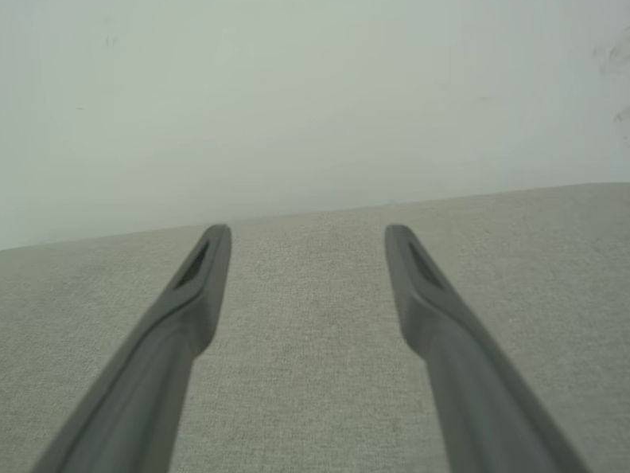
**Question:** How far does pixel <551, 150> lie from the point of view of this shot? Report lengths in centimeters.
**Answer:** That's 58.9 cm.

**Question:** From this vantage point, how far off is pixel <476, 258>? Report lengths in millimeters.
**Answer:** Somewhere near 353 mm.

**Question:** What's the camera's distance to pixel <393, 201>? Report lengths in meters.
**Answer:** Approximately 0.663 m.

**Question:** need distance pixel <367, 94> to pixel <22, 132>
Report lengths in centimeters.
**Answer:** Around 61.9 cm.

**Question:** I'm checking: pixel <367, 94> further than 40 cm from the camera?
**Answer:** Yes

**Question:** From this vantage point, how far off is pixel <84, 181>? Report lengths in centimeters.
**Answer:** Roughly 70.5 cm.

